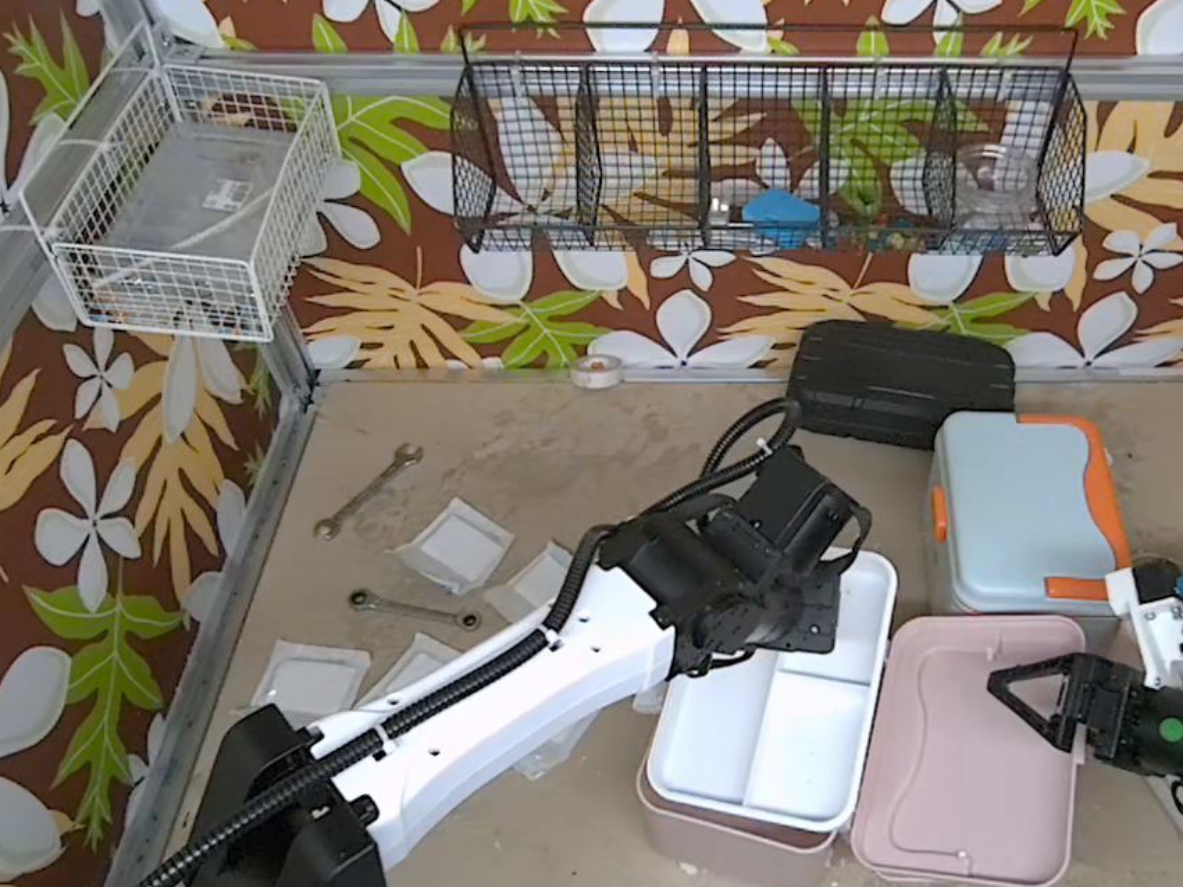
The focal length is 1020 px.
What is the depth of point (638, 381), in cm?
125.6
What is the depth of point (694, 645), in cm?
56.2
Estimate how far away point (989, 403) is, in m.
1.125
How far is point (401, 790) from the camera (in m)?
0.445
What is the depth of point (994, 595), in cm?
88.5
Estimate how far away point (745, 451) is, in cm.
117.6
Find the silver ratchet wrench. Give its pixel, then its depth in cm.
(363, 599), 103.1 cm
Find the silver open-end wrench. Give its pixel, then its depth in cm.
(403, 453), 115.6 cm
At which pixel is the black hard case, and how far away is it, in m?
(897, 381), 1.121 m
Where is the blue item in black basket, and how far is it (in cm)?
(786, 220), 96.4 cm
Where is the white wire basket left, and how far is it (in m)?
(180, 214), 0.866 m
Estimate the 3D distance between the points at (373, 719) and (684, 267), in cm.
77.9
